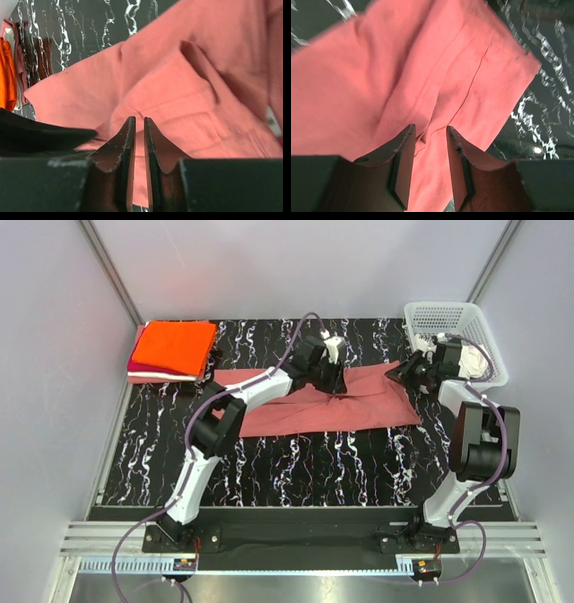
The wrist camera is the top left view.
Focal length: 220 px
Query: How far in front of the tool tip does the shirt at <195, 85> sit along the approach axis, ignoring sideways offset? Say it as you would aloud.
Result: Two inches
Query: Does the extended centerline of the gripper come within 1 inch of the shirt at <195, 85>? Yes or no?
Result: No
